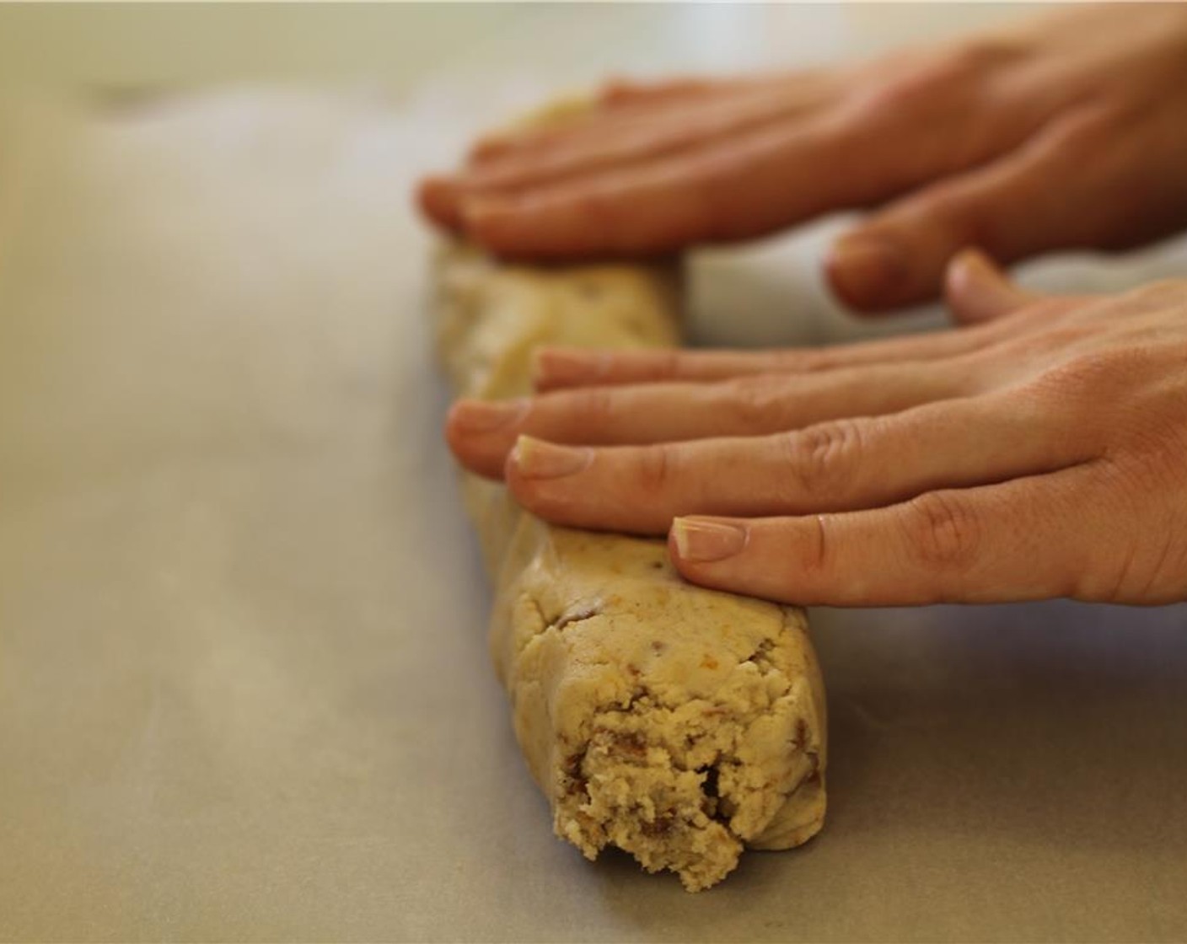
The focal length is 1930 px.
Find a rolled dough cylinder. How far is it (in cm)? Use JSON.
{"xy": [625, 626], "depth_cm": 26.7}
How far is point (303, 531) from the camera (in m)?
0.35
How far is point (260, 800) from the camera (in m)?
0.29
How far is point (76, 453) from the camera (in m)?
0.38
